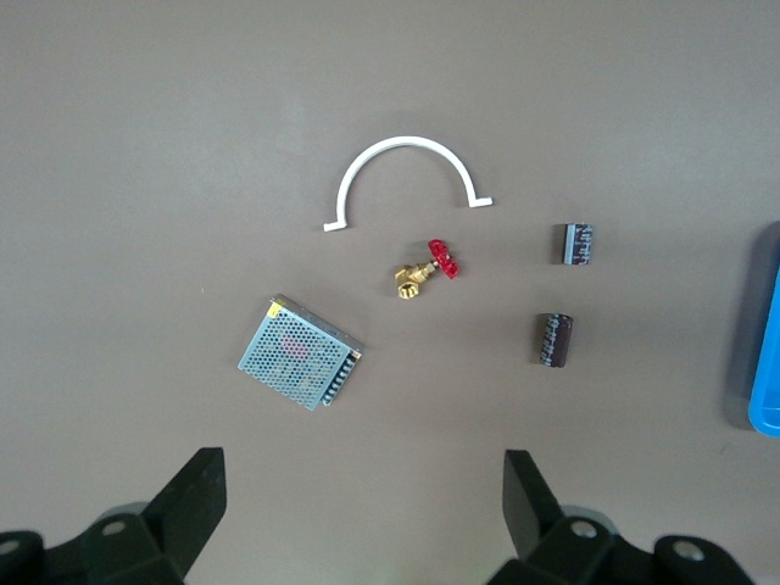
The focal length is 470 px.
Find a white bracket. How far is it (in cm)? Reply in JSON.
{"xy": [402, 140], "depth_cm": 53.7}
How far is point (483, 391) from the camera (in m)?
0.614
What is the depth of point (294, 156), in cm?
56.7
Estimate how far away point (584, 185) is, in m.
0.555
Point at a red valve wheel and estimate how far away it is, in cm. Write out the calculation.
Pixel: (445, 261)
Edges: (432, 240), (454, 277)
Size in the image = sqrt((454 - 432)**2 + (277 - 240)**2) = 43 px
True size ~ 5.0 cm
Depth = focal length * true size / size in the image = 470 * 5.0 / 43 = 54.7 cm
